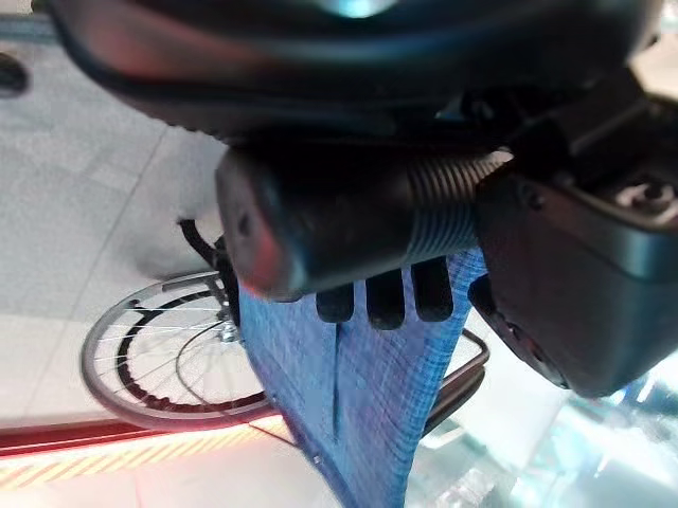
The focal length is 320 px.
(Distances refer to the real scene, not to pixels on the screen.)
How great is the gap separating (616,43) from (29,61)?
30.98 inches

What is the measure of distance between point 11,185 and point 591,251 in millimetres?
829

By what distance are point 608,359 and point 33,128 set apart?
0.81 metres

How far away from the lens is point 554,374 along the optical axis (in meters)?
0.08

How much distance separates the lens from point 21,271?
0.62 metres

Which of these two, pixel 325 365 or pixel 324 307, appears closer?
pixel 324 307

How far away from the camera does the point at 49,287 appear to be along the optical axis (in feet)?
2.16

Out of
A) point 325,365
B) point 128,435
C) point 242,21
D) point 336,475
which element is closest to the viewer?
point 242,21

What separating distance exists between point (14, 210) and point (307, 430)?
2.155 feet

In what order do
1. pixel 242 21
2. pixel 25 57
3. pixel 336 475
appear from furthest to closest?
pixel 25 57, pixel 336 475, pixel 242 21

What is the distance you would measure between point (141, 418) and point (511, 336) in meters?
0.57

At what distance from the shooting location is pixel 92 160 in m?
0.62

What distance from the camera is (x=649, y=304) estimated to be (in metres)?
0.05

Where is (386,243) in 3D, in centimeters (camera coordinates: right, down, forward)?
(0.7, -0.5, 7.3)

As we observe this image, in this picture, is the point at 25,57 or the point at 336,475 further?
the point at 25,57

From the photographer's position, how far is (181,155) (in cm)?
73.1

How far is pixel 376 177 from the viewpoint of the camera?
7.1 cm

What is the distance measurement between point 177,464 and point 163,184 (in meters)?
0.88

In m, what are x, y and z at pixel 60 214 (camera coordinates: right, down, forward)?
(-0.573, -0.101, 0.624)

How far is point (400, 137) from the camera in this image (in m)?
0.07

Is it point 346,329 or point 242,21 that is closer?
point 242,21

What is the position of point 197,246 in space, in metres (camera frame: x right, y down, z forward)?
(-0.389, -0.050, 0.795)

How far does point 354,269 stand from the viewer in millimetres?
71
